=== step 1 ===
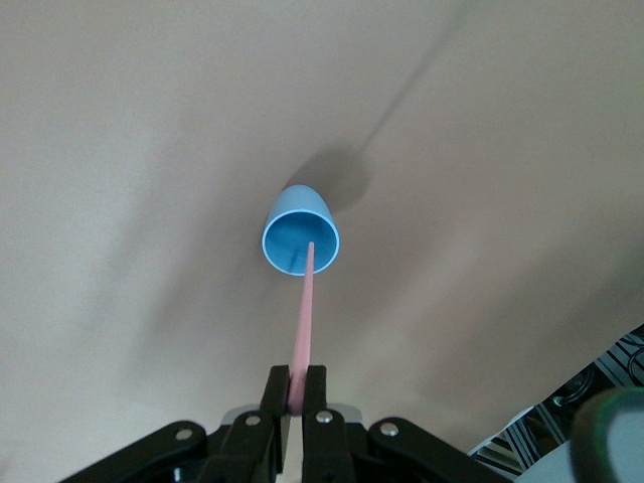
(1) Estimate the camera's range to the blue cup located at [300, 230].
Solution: Roughly 47.6 centimeters.
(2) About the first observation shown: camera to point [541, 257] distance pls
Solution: Maybe 55.9 centimeters.
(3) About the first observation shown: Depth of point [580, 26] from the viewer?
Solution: It's 41.6 centimeters away.
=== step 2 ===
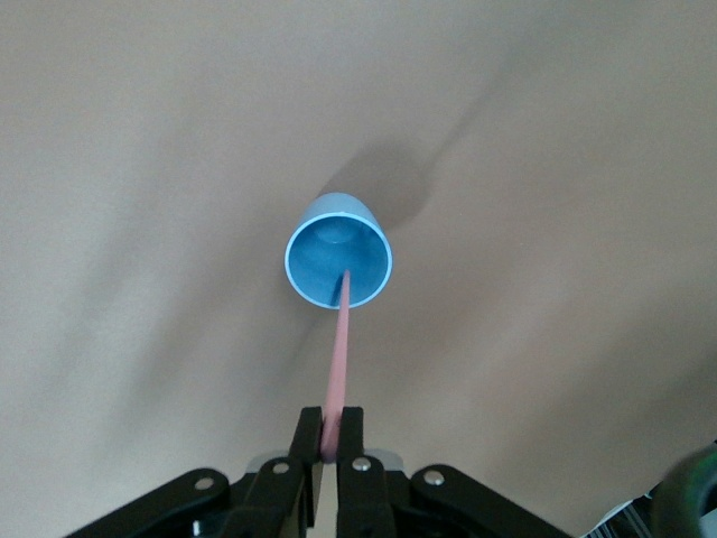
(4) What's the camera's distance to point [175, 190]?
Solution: 38.8 centimeters.
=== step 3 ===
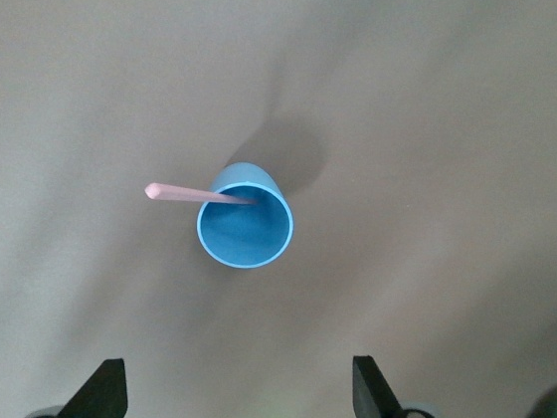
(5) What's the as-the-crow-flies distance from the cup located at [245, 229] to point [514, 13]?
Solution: Somewhere around 32.9 centimeters.
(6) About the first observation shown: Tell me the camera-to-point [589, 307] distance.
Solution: Around 61.3 centimeters.
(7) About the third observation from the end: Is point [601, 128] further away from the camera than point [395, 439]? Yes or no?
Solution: yes
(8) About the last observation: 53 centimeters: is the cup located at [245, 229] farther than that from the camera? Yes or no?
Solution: no
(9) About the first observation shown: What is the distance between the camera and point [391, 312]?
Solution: 58.4 centimeters, roughly.
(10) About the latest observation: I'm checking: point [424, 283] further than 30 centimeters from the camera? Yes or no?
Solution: yes
